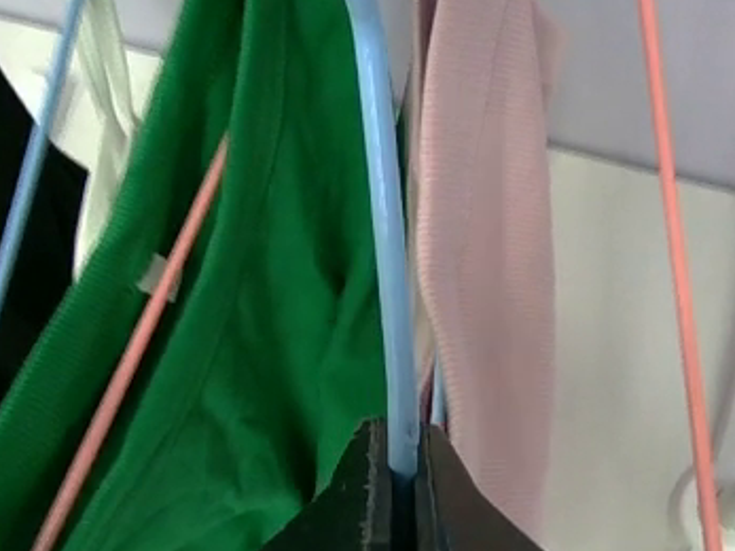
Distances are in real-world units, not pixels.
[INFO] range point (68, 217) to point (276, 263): 178 mm
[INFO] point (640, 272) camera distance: 533 mm
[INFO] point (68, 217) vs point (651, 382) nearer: point (68, 217)
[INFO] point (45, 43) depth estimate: 669 mm
